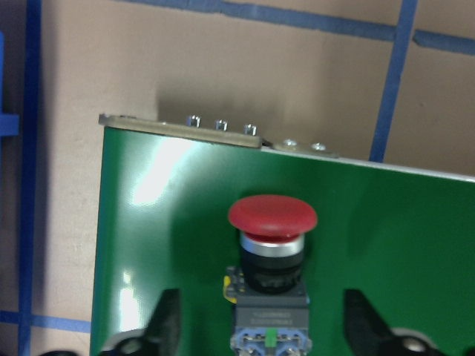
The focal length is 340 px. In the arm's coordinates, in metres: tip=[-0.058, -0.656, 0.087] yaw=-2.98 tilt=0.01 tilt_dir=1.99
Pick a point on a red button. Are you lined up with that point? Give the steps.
Red button: at (279, 218)
Going straight down, the gripper lands at: (265, 297)
Gap right in the picture ~ 0.007 m
Gap up in the picture ~ 0.038 m
Picture right, in the arm's axes = (cos(yaw), sin(yaw)) = (cos(-2.98), sin(-2.98)) = (-0.987, -0.161)
Picture up, in the arm's axes = (-sin(yaw), cos(yaw)) = (0.161, -0.987)
Move = gap right * picture right + gap up * picture up = 0.007 * (-0.987, -0.161) + 0.038 * (0.161, -0.987) = (-0.001, -0.039) m
Target = tip + move = (-0.058, -0.656) + (-0.001, -0.039) = (-0.059, -0.695) m
Length of the move = sqrt((-0.001)**2 + (-0.039)**2) = 0.039 m
Lined up (within 0.02 m)? 0.039 >= 0.02, so no
